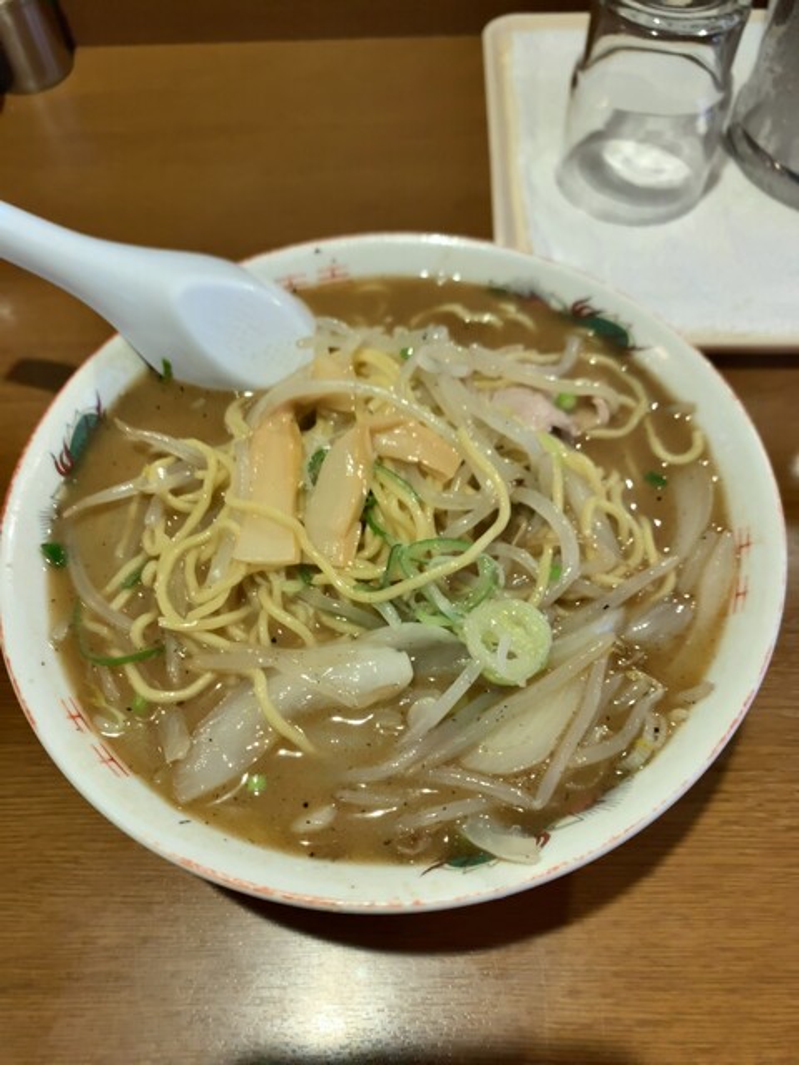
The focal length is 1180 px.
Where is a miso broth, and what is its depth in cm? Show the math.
Position in the image: (292, 603)
Opposite edges: (67, 653), (721, 503)
Apparent span = √((721 − 67)² + (653 − 503)²) = 671 px
Physical span ≈ 18.0 cm
Depth = focal length × physical span / apparent span = 1180 × 18.0 / 671 = 31.7 cm
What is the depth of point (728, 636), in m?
0.304
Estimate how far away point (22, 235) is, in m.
0.330
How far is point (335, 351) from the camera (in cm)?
34.6
